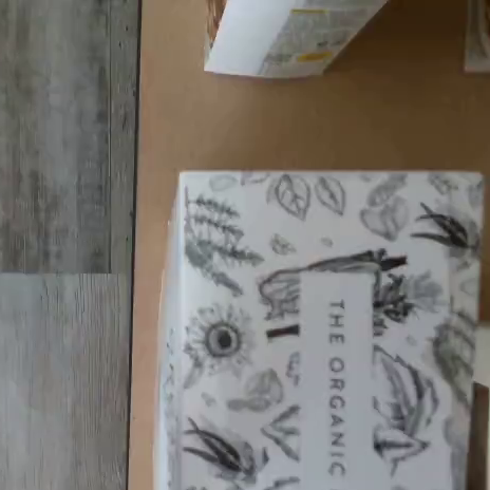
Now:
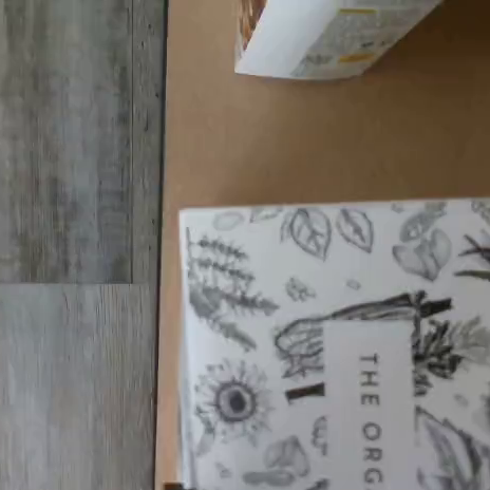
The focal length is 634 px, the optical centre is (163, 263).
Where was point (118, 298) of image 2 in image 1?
[97, 287]
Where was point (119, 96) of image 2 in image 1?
[98, 95]
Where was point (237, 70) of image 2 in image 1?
[206, 68]
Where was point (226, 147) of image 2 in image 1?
[196, 140]
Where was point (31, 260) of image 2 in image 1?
[12, 250]
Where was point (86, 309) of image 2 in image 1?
[65, 298]
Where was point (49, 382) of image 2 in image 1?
[29, 368]
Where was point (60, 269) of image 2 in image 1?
[41, 259]
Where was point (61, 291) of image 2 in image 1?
[42, 281]
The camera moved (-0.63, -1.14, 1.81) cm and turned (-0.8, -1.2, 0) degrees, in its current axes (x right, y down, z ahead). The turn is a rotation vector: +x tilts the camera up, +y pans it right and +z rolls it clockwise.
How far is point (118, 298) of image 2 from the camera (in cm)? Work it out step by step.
Match in image 1: (97, 287)
Lens distortion: small
With the camera's turn undone = (97, 287) rotated by (0.8, 1.2, 0) degrees = (110, 278)
Shift in y = 278 − 298 = -20 px
Pixels from centre = 278 − 263 = 15 px
Depth = (focal length × move down − pixels from centre × move ahead) / shift = (634 × (-1.14) − 15 × 1.81) / (-20) = (-722.76 − 27.15) / (-20) = -749.91 / (-20) = 37.5 cm
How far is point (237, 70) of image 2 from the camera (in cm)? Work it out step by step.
Match in image 1: (206, 68)
Lens distortion: small
With the camera's turn undone = (206, 68) rotated by (0.8, 1.2, 0) degrees = (220, 58)
Shift in x = 220 − 237 = -17 px
Pixels from centre = 220 − 163 = 57 px
Depth = (focal length × move right − pixels from centre × move ahead) / shift = (634 × (-0.63) − 57 × 1.81) / (-17) = (-399.42 − 103.17) / (-17) = -502.59 / (-17) = 29.6 cm
